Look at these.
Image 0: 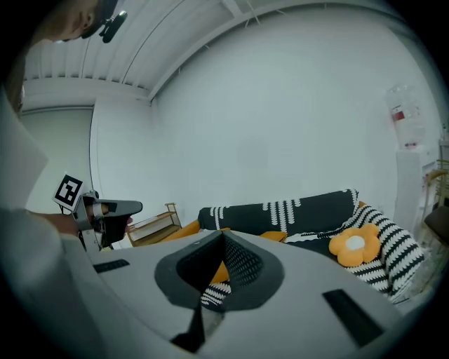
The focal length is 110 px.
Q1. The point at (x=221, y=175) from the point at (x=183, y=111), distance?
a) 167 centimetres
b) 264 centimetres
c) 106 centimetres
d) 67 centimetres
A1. c

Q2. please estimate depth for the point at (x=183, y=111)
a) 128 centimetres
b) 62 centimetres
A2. a

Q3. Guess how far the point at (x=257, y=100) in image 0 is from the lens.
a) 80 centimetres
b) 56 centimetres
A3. a

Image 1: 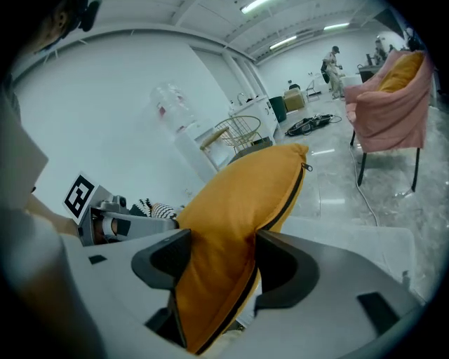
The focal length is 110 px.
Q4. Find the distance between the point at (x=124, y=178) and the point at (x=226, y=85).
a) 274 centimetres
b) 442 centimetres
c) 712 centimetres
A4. a

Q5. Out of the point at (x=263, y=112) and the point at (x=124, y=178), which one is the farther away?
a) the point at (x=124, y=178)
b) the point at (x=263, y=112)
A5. b

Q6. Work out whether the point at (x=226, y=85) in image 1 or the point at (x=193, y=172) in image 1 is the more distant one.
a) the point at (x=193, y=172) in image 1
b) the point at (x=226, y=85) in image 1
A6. b

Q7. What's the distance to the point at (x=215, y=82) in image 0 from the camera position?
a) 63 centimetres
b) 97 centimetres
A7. b

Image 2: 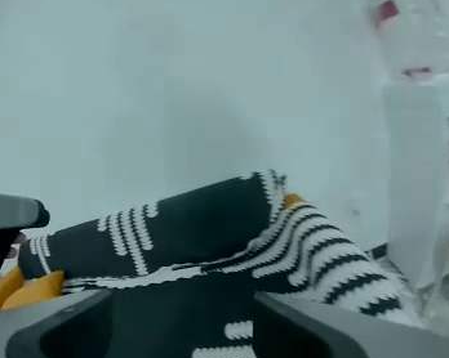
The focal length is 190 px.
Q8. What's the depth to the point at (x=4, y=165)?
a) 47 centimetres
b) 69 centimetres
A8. b

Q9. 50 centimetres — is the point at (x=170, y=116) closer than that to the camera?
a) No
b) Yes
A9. a

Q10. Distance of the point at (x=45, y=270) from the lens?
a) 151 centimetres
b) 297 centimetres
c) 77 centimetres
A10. c

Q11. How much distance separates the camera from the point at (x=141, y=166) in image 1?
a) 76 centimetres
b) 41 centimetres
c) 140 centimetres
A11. a

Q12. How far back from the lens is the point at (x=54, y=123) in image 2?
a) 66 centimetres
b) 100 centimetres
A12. a

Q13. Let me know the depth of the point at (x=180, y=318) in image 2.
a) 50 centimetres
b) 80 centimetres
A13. a

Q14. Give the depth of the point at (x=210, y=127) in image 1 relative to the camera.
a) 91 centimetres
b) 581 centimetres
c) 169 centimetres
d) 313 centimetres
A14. a

